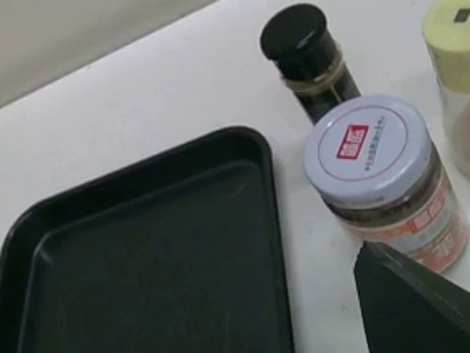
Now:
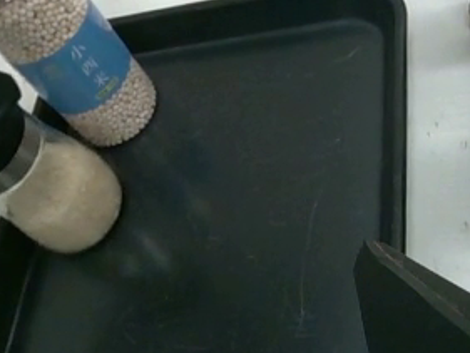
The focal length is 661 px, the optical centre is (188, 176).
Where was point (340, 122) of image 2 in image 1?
[238, 246]
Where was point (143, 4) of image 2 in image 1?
[75, 180]
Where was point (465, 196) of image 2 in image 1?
[339, 284]
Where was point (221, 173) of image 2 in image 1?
[153, 307]
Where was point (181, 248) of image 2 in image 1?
out of view
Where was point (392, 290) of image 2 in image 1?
on the gripper
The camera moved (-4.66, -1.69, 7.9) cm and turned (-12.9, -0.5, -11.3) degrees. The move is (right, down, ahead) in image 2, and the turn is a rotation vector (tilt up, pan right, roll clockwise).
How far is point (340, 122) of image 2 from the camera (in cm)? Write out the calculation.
In image 1: (238, 246)
Lens distortion: small
Corrected for the turn = (238, 246) rotated by (12.9, 0.5, 11.3) degrees = (244, 107)
Disparity in x = 244 − 340 = -96 px
Pixels from centre = 244 − 188 = 56 px
Depth = (focal length × move right − pixels from centre × move ahead) ÷ disparity = (661 × (-4.66) − 56 × 7.9) ÷ (-96) = (-3080.26 − 442.4) ÷ (-96) = -3522.66 ÷ (-96) = 36.7 cm
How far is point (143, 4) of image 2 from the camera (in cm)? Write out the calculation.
In image 1: (75, 180)
Lens distortion: small
Corrected for the turn = (75, 180) rotated by (12.9, 0.5, 11.3) degrees = (94, 7)
Disparity in x = 94 − 143 = -49 px
Pixels from centre = 94 − 188 = -94 px
Depth = (focal length × move right − pixels from centre × move ahead) ÷ disparity = (661 × (-4.66) − (-94) × 7.9) ÷ (-49) = (-3080.26 − (-742.6)) ÷ (-49) = -2337.66 ÷ (-49) = 47.7 cm
